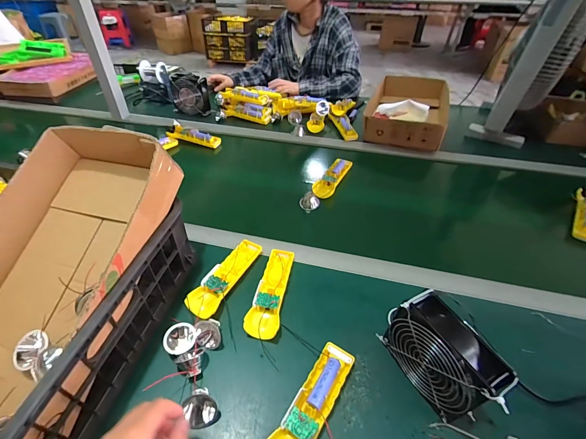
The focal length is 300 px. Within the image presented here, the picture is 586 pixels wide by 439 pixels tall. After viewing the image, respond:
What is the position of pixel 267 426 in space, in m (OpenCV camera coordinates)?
(-0.033, 0.257, 0.377)

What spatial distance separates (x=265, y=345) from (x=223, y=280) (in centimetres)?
12.2

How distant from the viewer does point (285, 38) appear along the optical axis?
1.231m

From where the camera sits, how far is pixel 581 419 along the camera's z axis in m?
0.380

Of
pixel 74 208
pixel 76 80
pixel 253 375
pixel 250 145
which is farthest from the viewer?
pixel 250 145

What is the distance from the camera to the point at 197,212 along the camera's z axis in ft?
5.658

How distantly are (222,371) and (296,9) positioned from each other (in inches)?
48.08

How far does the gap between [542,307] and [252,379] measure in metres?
0.465

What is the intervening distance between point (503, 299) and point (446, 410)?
0.235 metres

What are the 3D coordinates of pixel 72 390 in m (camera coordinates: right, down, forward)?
(-0.248, 0.191, 0.326)

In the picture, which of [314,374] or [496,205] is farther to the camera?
[496,205]

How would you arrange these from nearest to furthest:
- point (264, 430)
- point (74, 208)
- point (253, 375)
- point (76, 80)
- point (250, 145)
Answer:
point (264, 430) → point (253, 375) → point (74, 208) → point (76, 80) → point (250, 145)

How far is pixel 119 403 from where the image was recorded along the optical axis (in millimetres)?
387

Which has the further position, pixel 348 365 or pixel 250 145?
pixel 250 145

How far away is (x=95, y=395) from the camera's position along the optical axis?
37.3cm

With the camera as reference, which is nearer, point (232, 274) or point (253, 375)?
point (253, 375)

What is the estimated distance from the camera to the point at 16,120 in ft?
3.935

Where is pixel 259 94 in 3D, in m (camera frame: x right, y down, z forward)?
(-0.115, -0.427, 1.000)

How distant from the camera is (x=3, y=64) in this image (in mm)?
1072

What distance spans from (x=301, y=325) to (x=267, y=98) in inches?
31.09

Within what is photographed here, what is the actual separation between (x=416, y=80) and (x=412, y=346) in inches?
41.80

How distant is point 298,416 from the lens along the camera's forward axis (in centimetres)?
36.3

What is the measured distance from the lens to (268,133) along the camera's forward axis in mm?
925
